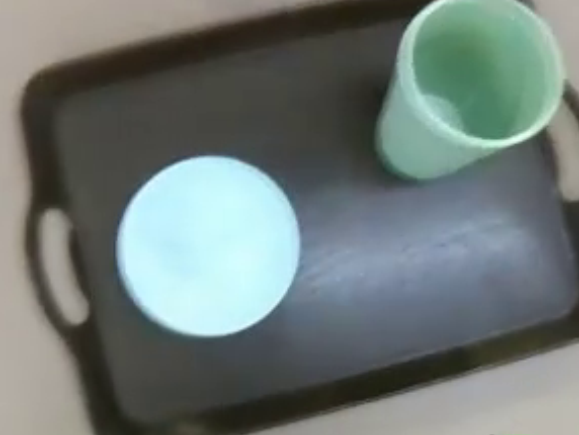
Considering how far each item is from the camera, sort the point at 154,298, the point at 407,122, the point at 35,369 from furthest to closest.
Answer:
the point at 35,369 → the point at 154,298 → the point at 407,122

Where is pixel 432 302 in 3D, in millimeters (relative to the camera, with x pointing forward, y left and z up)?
(520, -103, -61)

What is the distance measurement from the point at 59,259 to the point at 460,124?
0.306 metres

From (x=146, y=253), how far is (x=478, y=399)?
0.261 meters

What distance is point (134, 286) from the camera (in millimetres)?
466

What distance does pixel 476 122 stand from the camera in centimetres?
49.1

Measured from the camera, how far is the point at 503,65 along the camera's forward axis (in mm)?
429

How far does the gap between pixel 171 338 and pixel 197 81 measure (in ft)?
0.620

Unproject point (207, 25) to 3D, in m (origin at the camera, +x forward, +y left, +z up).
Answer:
(0.548, 0.063, 0.147)

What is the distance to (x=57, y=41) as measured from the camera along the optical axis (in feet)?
1.787

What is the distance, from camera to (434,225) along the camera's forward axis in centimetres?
52.7

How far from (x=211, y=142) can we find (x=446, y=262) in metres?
0.191

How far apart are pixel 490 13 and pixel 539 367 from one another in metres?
0.271

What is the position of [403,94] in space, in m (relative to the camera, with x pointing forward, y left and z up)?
(0.385, -0.060, 0.066)

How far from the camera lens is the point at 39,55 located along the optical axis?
1.781ft

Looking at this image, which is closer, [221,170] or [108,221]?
[221,170]

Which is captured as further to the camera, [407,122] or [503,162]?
[503,162]

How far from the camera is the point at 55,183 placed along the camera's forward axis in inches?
20.52

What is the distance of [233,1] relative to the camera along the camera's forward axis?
551mm

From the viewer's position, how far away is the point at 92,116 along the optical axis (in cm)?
53.5

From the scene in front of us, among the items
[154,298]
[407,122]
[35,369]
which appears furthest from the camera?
[35,369]

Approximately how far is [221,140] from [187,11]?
0.108 meters
